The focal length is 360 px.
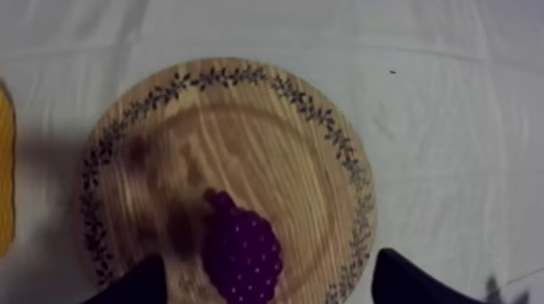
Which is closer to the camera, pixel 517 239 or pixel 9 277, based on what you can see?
pixel 9 277

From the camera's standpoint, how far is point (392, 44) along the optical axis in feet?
1.556

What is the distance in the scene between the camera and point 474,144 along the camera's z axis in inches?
18.74

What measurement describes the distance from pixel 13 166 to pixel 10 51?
15.1cm

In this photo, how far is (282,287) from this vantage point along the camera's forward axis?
39.2 centimetres

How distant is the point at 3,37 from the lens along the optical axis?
35.5 centimetres

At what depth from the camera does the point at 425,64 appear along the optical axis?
47.9 centimetres

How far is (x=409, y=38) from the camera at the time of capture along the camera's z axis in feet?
1.582

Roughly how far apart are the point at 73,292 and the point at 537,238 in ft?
2.288

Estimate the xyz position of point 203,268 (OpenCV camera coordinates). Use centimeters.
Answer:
(-7.6, 13.0, 38.2)

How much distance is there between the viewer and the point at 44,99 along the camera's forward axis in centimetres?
36.3

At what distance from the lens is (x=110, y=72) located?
39.1cm

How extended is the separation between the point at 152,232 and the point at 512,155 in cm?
54.4

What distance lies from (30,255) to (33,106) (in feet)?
0.581

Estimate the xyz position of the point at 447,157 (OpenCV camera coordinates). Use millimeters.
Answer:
(246, 7, 462)
